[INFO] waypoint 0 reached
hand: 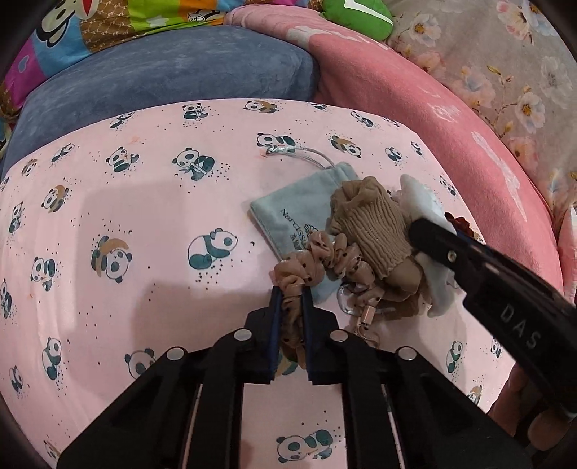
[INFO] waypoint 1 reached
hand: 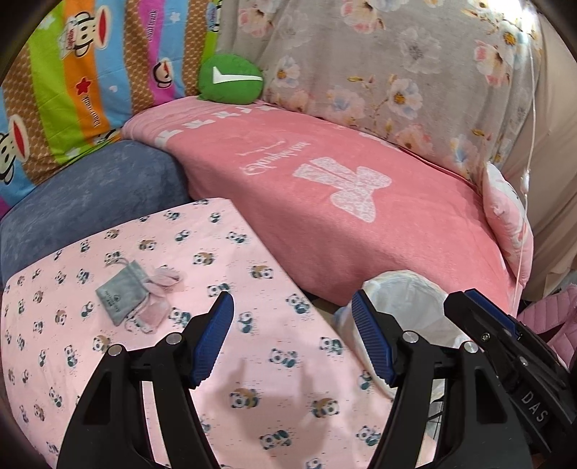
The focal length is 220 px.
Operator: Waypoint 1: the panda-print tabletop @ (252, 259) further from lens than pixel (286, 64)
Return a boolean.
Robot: false
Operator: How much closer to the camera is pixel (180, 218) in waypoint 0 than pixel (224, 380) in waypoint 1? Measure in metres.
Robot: 0.092 metres
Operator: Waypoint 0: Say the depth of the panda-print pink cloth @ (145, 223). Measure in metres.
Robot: 0.120 metres
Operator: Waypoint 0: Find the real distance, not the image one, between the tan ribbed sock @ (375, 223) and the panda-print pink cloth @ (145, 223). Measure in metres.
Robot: 0.144 metres
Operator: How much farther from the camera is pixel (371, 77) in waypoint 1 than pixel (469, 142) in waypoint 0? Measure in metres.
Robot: 0.415 metres
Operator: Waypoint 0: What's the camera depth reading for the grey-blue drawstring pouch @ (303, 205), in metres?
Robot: 0.151 metres
